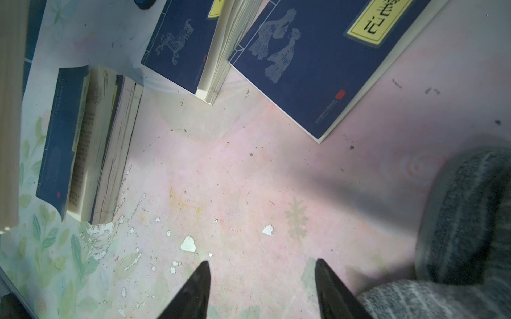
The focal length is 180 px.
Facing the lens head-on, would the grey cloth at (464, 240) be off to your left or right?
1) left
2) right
1)
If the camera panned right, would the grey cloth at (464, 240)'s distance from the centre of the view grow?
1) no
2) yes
1)
